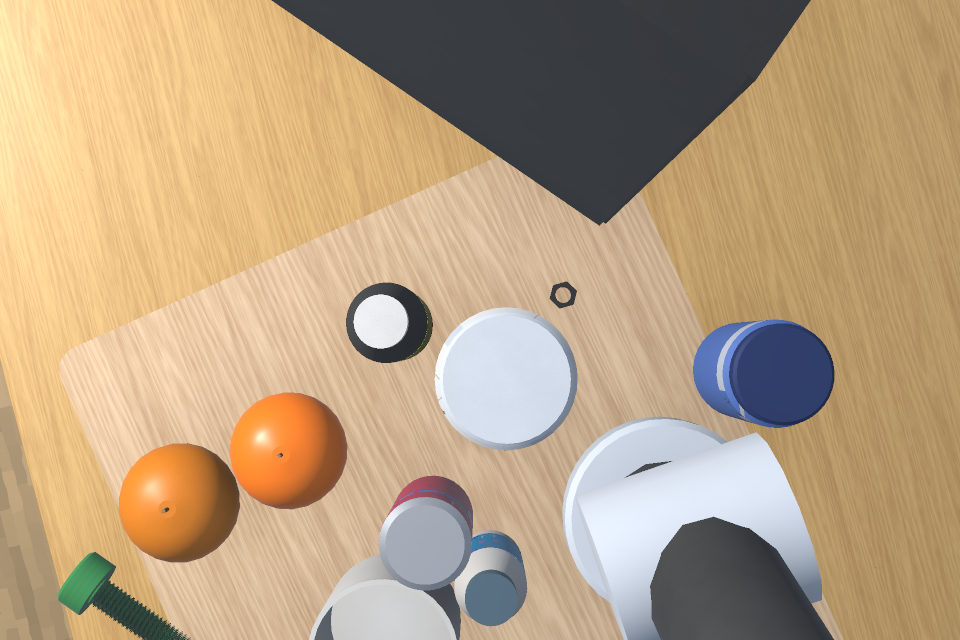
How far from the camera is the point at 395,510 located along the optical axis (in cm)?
77.3

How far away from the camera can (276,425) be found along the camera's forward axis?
83.9 cm

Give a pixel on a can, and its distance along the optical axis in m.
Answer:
(427,534), 0.769 m

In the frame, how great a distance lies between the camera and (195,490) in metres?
0.838

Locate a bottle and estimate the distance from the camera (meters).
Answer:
(492, 579), 0.773 meters

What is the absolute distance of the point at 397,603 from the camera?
89.8 centimetres

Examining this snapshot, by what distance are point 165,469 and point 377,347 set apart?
179mm

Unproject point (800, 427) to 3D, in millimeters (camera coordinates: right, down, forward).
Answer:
(213, 72, 905)

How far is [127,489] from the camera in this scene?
84.6 centimetres

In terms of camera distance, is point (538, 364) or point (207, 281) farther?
point (207, 281)

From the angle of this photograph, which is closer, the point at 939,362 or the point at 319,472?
the point at 319,472

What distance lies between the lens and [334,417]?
2.835 ft

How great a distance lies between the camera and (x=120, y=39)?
0.910 metres

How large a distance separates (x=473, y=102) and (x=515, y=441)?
0.653 ft

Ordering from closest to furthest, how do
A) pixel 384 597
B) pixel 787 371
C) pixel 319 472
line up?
pixel 787 371, pixel 319 472, pixel 384 597

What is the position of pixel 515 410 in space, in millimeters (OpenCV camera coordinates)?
(21, 53, 803)

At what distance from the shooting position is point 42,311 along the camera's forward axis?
907 mm

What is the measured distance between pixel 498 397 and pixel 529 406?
0.019 meters

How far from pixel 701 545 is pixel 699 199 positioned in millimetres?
297
